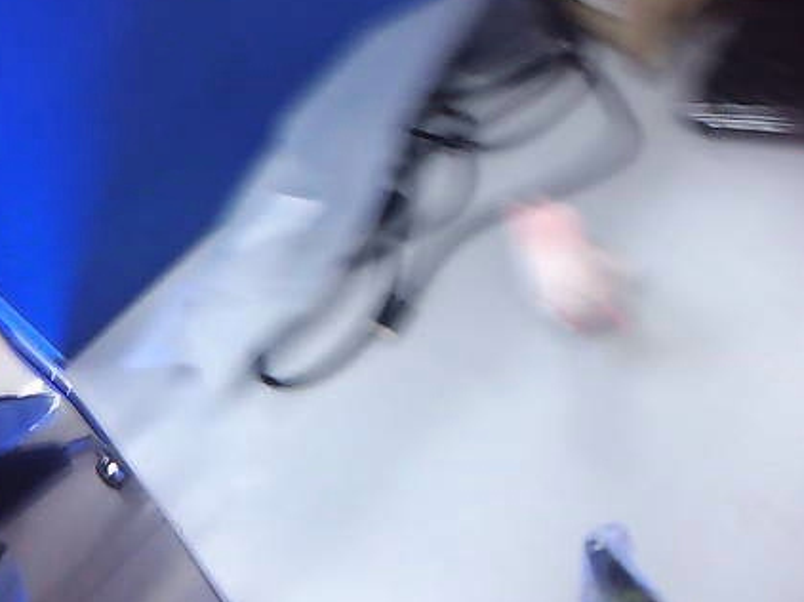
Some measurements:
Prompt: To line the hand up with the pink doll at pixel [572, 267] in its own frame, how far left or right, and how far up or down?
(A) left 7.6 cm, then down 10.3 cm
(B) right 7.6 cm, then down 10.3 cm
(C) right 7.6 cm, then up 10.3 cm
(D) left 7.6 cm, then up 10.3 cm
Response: (B)

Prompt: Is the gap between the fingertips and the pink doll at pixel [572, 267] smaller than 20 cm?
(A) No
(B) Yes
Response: (A)

